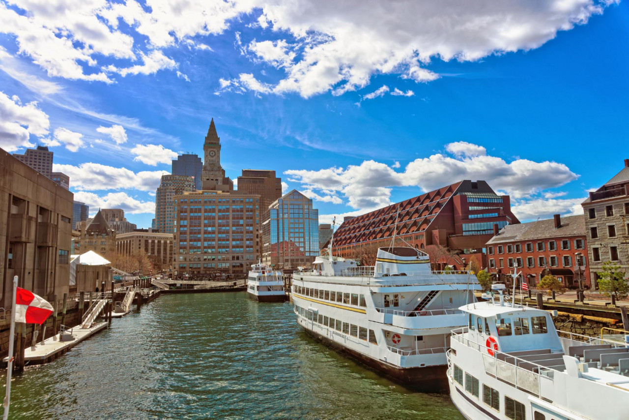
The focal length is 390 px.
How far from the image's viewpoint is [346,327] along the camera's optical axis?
30.2 meters

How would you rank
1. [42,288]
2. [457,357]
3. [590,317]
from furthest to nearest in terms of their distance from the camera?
[42,288] → [590,317] → [457,357]

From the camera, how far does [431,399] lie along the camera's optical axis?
2123 cm

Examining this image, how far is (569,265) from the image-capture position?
62719mm

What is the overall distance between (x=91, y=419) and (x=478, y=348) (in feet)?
63.3

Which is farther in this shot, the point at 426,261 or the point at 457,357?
the point at 426,261

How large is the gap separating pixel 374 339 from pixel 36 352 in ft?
85.1

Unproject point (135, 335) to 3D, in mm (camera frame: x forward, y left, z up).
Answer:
(41406, 19095, -13421)

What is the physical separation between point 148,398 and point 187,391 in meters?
2.19

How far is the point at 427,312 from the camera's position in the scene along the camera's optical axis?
83.2 feet

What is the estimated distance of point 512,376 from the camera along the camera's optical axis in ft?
48.5

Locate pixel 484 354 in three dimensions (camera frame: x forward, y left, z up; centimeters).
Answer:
(1675, -734, -624)

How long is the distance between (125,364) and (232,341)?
10.3m

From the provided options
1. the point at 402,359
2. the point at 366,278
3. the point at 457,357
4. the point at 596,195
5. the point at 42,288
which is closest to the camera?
the point at 457,357

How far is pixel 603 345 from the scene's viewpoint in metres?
16.1

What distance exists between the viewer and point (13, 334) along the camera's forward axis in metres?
13.1

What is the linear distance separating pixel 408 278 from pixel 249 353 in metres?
15.1

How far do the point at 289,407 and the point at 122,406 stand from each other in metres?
9.13

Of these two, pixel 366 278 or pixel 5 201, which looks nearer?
pixel 366 278

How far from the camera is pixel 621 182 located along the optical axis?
51562mm

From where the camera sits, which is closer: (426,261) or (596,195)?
(426,261)

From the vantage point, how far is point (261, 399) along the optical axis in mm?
21938

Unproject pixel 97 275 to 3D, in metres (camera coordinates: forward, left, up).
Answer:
(70.19, 39.40, -11.89)
